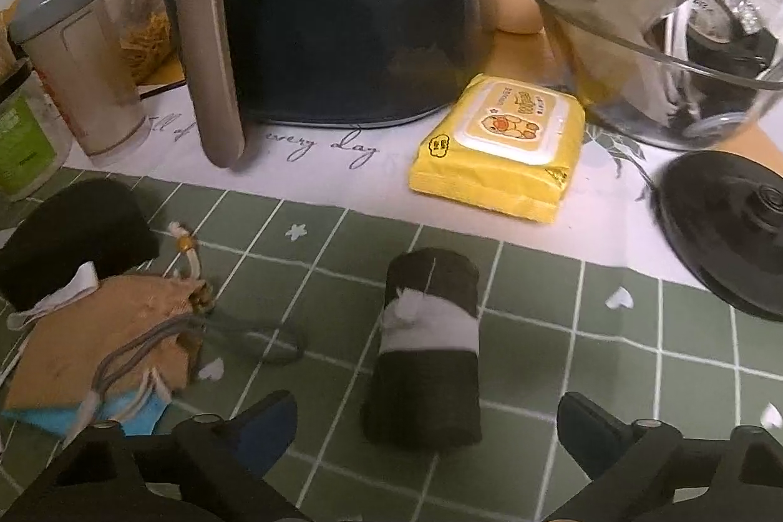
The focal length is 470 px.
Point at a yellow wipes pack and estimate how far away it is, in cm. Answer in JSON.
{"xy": [506, 148], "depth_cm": 25.8}
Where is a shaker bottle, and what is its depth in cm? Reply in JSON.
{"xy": [90, 86], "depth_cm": 28.4}
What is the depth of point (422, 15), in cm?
26.9
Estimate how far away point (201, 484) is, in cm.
6.6
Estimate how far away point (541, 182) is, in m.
0.246
